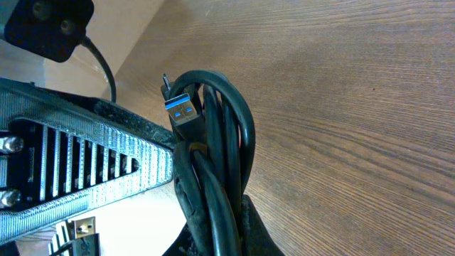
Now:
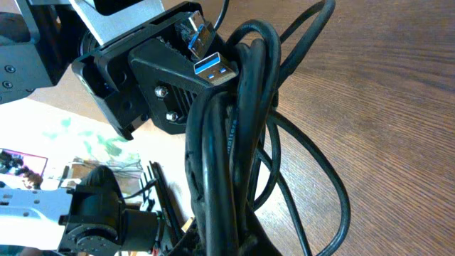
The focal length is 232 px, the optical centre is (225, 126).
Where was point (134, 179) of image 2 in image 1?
[44, 242]
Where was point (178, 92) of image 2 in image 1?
moved
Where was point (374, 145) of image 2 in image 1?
[278, 198]
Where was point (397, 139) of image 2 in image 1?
[294, 192]
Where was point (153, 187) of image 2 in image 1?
[65, 251]
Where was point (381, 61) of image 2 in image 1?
[281, 127]
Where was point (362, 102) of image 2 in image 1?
[269, 160]
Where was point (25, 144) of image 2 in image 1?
out of view
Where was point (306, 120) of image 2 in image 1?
hidden
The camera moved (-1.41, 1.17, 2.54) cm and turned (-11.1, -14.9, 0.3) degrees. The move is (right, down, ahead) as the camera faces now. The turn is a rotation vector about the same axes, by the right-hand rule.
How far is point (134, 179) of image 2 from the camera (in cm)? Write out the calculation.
Match in image 1: (44, 242)
Lens distortion: small
With the camera's turn undone = (44, 242) rotated by (11.1, 14.9, -0.3) degrees = (135, 179)
Parallax in x = 135 − 134 = 1 px, too small to triangulate
Estimated depth ≈ 253.1 cm
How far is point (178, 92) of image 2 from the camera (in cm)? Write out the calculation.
Match in image 1: it moved, so can't triangulate
Estimated depth ≈ 14.2 cm
